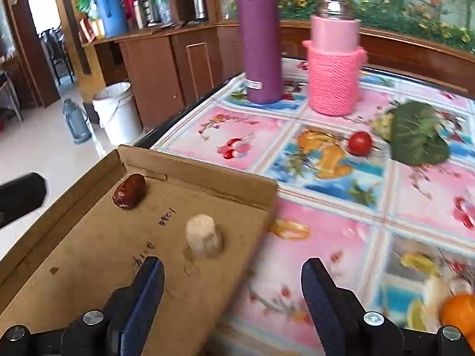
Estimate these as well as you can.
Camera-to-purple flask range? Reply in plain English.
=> It's about 372 mm away.
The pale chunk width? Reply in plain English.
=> About 28 mm.
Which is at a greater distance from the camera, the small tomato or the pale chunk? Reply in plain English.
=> The small tomato is further.
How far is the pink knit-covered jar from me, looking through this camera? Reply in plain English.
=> Depth: 334 mm.
